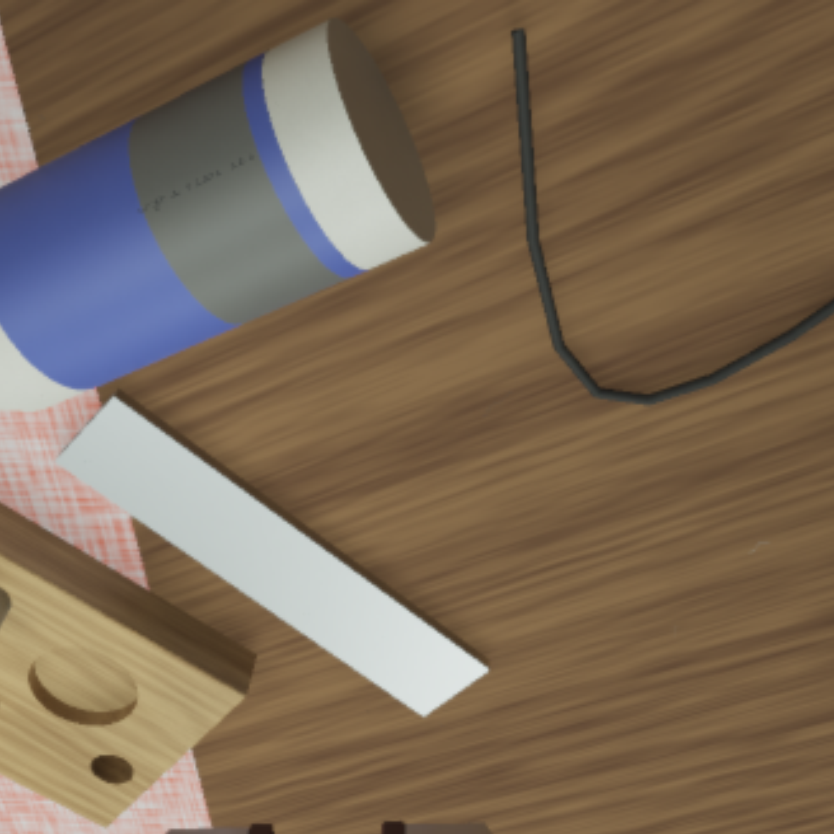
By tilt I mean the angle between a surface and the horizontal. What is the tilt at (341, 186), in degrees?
1

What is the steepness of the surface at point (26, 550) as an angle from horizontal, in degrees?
89

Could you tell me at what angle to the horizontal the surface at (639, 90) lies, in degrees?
0

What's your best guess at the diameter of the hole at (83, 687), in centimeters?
3

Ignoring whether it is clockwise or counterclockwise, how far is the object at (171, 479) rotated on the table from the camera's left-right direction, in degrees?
43

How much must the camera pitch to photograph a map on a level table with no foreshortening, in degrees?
33

